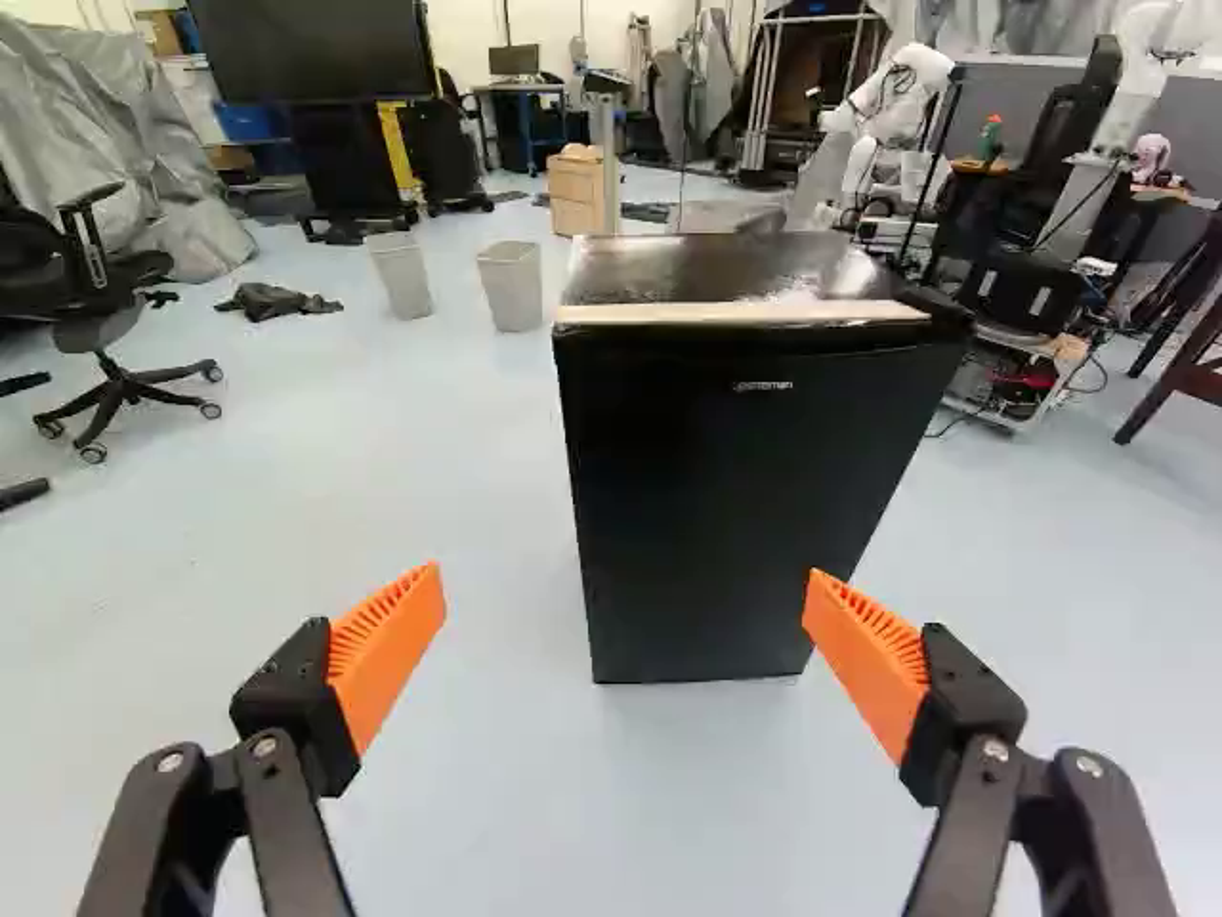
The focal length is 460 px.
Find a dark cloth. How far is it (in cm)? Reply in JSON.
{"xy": [279, 300], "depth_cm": 251.7}
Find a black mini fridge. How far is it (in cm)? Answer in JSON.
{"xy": [736, 488], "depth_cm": 63.1}
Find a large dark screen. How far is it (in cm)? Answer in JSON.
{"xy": [314, 50], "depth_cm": 280.4}
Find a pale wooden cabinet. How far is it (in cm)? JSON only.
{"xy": [577, 193], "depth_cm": 336.9}
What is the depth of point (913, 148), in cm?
238.6
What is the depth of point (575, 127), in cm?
617.0
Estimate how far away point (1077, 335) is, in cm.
145.5
